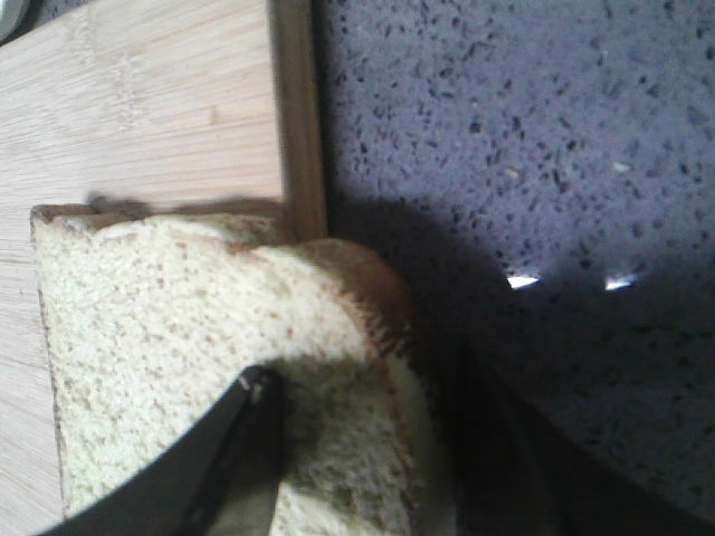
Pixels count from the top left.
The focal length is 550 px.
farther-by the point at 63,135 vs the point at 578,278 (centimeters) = 8.0
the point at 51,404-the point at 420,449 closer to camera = point at 420,449
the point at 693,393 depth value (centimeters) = 10.4
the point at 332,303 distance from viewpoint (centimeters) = 10.8
